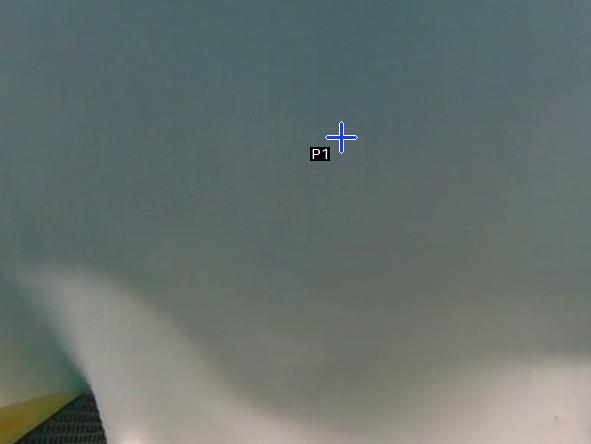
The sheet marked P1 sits 4.8 centimetres from the gripper's fingertips.
